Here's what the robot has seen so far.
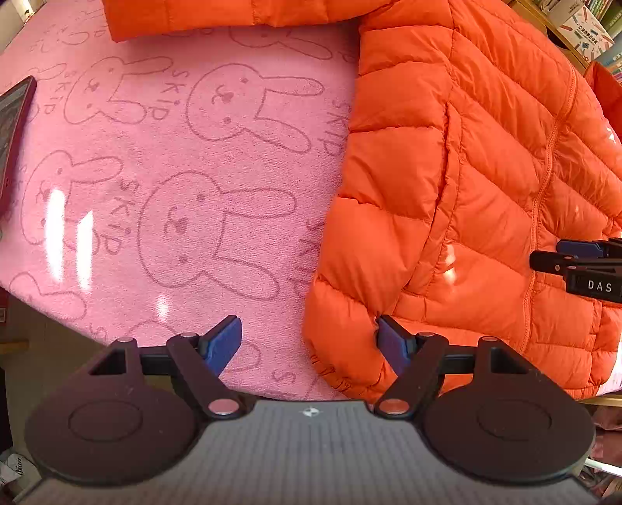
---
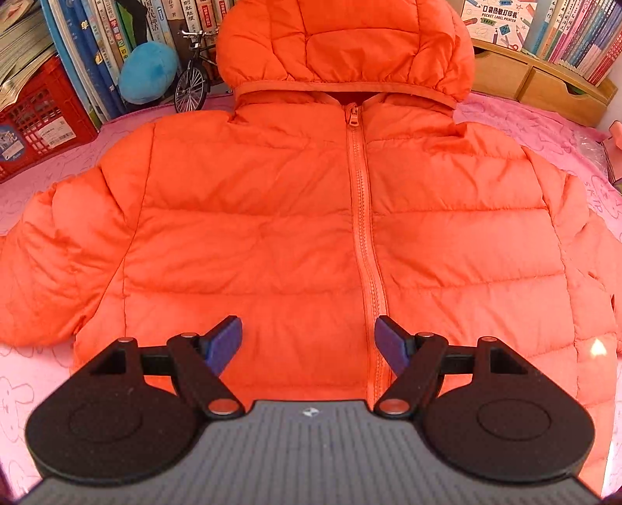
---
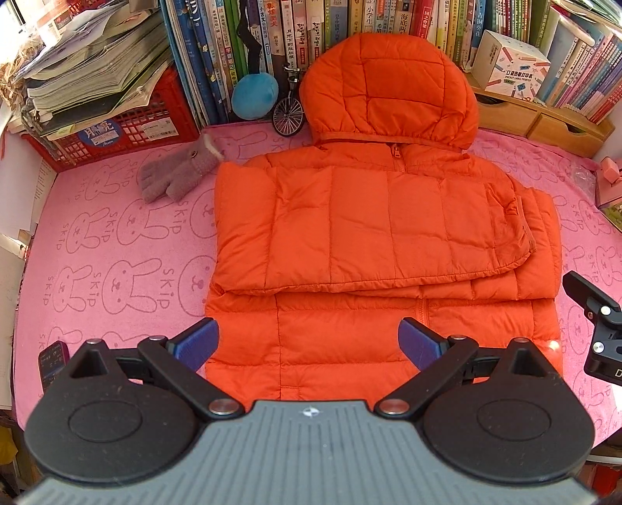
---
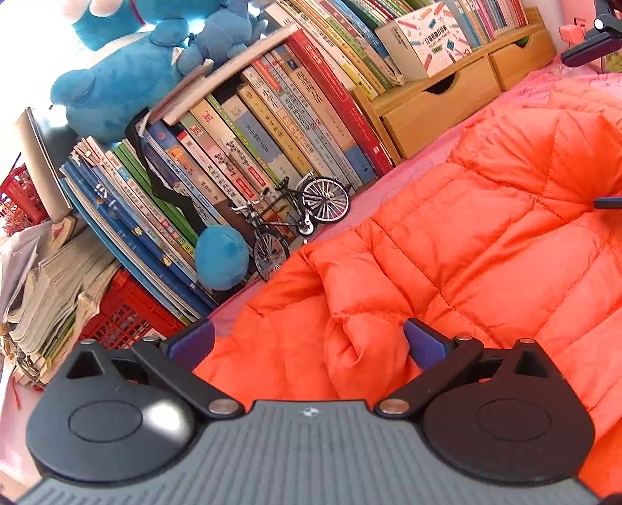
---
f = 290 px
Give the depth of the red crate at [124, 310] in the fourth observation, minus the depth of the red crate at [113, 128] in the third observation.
-0.062 m

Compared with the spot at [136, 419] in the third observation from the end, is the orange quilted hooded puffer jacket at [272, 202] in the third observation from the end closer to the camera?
No

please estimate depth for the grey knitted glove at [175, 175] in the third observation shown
0.366 m

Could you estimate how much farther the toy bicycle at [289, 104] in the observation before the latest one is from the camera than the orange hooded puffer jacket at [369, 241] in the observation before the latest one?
0.102 m

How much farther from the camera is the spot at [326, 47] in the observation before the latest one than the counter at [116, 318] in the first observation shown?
0.190 m

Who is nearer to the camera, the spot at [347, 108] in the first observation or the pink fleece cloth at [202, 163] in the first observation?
The pink fleece cloth at [202, 163] in the first observation

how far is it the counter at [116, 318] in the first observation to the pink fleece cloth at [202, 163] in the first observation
0.122 m

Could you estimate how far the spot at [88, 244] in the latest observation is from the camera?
0.306 m

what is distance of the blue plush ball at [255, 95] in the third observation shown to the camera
0.352 m

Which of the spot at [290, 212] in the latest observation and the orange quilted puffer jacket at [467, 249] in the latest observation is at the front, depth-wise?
The orange quilted puffer jacket at [467, 249] in the latest observation

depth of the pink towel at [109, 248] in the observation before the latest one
0.350 m

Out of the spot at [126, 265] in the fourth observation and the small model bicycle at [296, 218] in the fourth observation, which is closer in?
The spot at [126, 265] in the fourth observation

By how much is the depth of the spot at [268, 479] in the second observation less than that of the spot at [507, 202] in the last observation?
0.112 m

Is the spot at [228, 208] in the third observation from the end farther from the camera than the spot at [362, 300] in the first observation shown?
Yes

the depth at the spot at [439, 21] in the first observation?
0.165 m

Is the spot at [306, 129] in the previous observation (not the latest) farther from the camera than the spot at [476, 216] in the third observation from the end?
Yes

